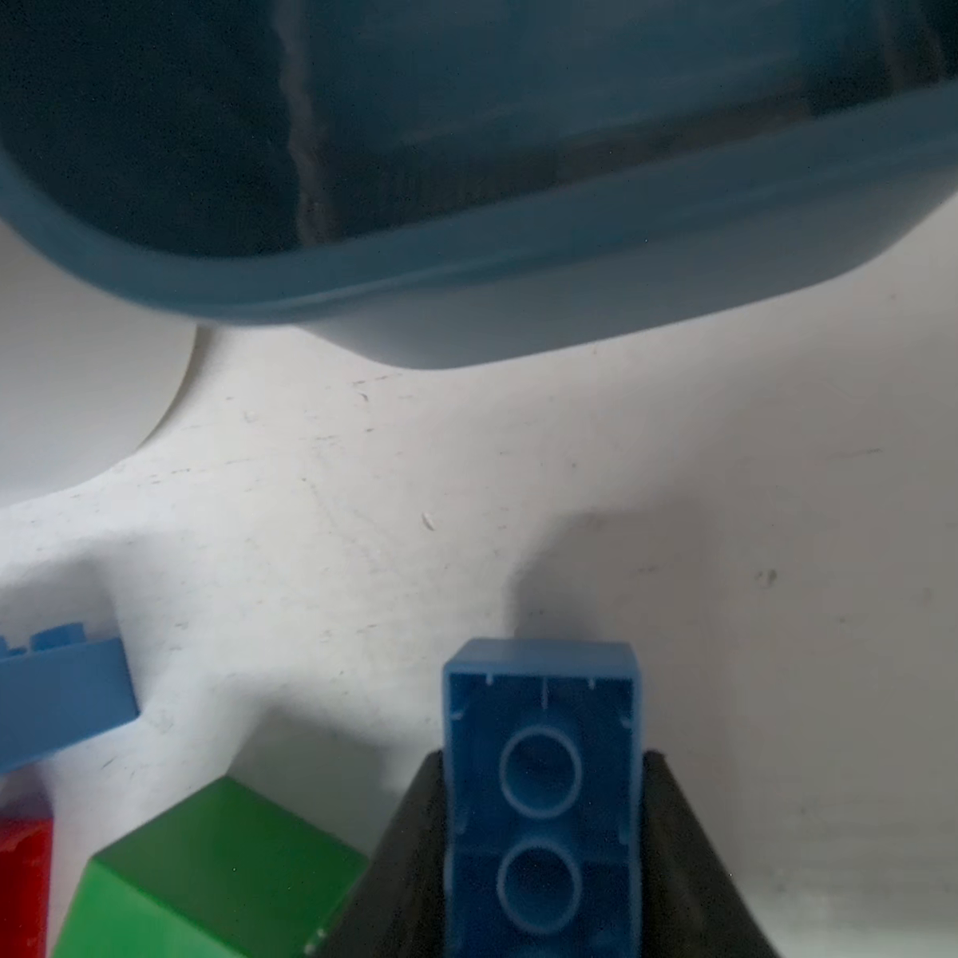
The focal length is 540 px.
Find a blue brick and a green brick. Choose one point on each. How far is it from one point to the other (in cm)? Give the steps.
Blue brick: at (543, 703), depth ≈ 8.3 cm
Green brick: at (223, 883), depth ≈ 9.5 cm
Gap in the image plane ≈ 6.6 cm
Depth gap = 9.5 - 8.3 = 1.2 cm
Distance = sqrt(gap in the image plane^2 + depth gap^2) = sqrt(6.6^2 + 1.2^2) = 6.7 cm
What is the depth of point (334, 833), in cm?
11.6
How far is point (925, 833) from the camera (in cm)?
9.9
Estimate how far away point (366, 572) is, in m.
0.12
